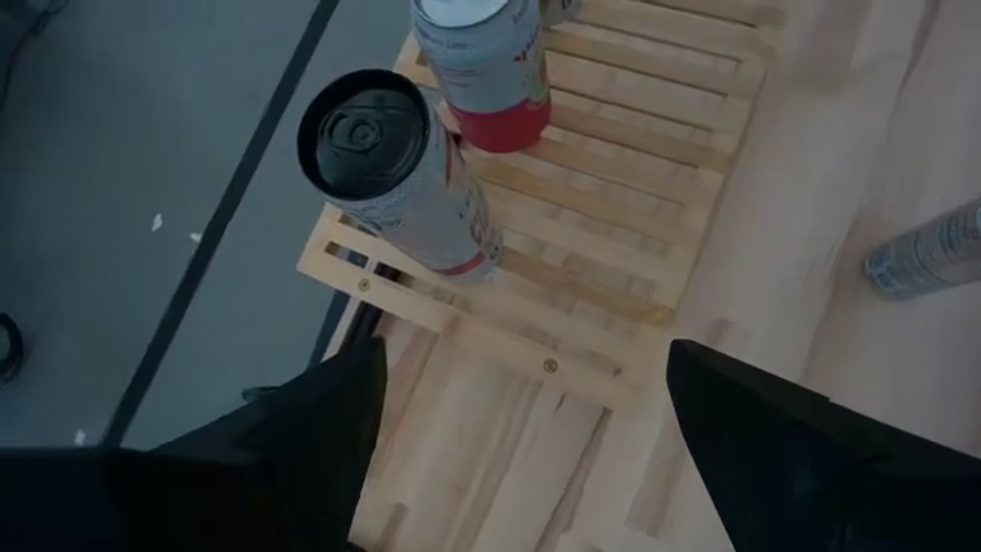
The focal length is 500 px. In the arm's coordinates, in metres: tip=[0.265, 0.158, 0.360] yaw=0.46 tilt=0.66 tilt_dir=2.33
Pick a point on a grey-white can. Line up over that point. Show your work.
Grey-white can: at (928, 261)
Spot straight below the gripper: (587, 403)
Gap right in the image ≈ 0.246 m
Gap up in the image ≈ 0.102 m
Image right, in the arm's axes = (cos(yaw), sin(yaw)) = (cos(0.46), sin(0.46)) = (0.896, 0.444)
Image up, in the arm's axes = (-sin(yaw), cos(yaw)) = (-0.444, 0.896)
Move = gap right · image right + gap up · image up = 0.246 · (0.896, 0.444) + 0.102 · (-0.444, 0.896) = (0.175, 0.201) m
Goal = tip + move = (0.265, 0.158) + (0.175, 0.201) = (0.440, 0.359) m
Distance to move = √(0.175² + 0.201²) = 0.267 m
Lined up to begin with (within 0.02 m)? 0.267 ≥ 0.02, so no
